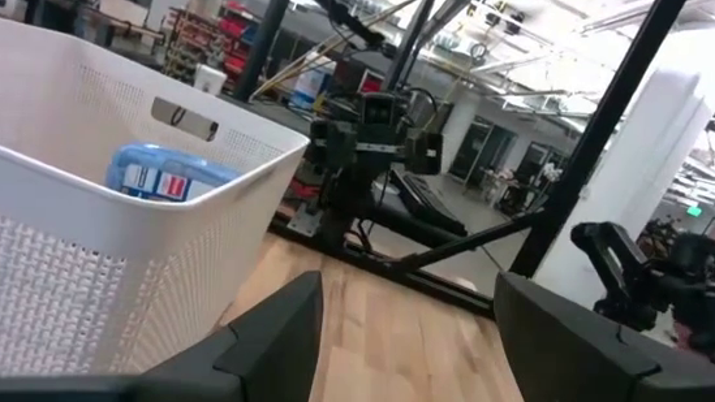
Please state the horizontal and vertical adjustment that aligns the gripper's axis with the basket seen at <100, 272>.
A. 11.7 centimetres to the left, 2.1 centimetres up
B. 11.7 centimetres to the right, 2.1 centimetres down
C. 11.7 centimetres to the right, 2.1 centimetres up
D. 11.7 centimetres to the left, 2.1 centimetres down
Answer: D.
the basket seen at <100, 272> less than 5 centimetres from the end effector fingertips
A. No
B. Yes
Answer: A.
